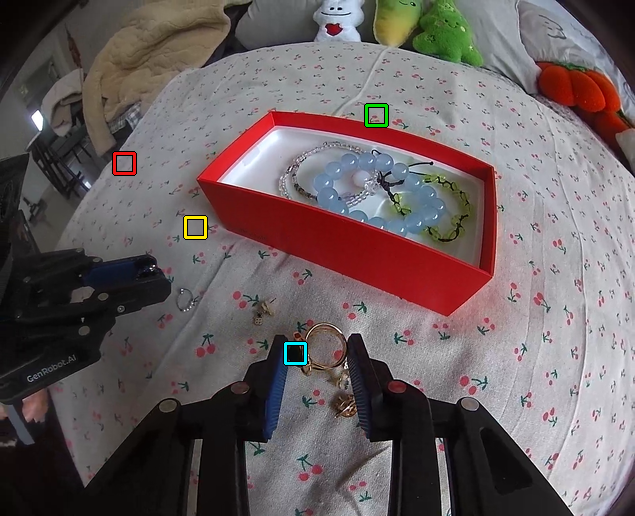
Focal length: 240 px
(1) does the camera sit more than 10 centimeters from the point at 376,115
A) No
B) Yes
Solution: B
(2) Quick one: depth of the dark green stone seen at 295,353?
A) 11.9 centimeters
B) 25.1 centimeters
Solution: A
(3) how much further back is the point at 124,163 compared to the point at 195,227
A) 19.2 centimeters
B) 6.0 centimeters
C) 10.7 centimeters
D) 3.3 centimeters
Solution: C
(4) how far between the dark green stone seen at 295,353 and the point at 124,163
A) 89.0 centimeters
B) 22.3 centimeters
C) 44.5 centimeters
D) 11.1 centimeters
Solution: C
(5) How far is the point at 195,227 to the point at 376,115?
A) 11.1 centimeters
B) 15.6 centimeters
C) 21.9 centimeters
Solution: C
